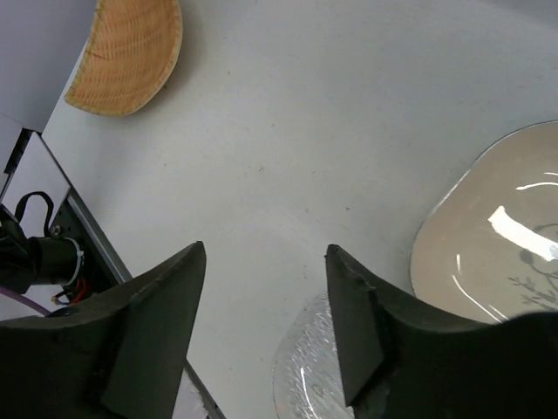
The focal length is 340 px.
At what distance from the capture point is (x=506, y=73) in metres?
0.234

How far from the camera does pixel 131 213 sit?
0.435 m

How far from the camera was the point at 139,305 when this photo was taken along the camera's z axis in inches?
3.19

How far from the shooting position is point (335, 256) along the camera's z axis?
13.0 centimetres

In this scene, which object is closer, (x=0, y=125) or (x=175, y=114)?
(x=175, y=114)

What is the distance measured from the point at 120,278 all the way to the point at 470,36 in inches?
17.25

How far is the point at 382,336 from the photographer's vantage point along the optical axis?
0.072 meters

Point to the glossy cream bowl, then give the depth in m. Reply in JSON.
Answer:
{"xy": [488, 244], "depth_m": 0.222}

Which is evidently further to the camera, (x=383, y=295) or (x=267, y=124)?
(x=267, y=124)

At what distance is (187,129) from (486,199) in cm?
31.3

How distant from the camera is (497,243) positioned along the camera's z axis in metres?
0.219

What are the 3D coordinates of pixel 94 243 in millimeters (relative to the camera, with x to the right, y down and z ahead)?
(-254, 40, 465)

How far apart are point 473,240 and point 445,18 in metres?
0.172

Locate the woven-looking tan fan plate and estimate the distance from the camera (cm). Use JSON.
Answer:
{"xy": [126, 52], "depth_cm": 47.8}

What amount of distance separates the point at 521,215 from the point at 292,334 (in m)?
0.191

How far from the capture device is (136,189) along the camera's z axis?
43.7 cm

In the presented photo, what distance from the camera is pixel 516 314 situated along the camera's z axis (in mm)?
209

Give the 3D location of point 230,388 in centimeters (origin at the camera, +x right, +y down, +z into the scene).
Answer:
(-4.6, 16.3, 31.7)

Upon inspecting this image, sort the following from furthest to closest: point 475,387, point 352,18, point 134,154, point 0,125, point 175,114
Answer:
point 0,125
point 134,154
point 175,114
point 352,18
point 475,387
